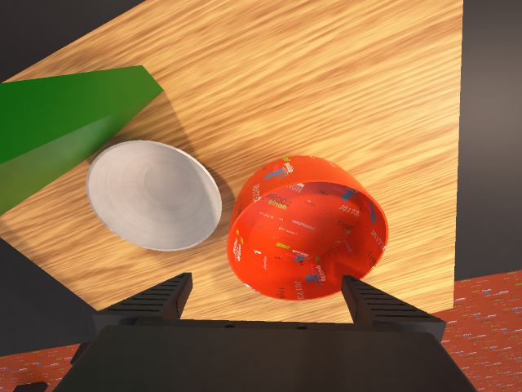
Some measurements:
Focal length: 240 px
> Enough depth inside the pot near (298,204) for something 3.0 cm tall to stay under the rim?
Yes.
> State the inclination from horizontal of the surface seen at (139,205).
39°.
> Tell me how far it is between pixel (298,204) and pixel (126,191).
15.4 cm.
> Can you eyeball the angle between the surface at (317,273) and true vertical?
3°.
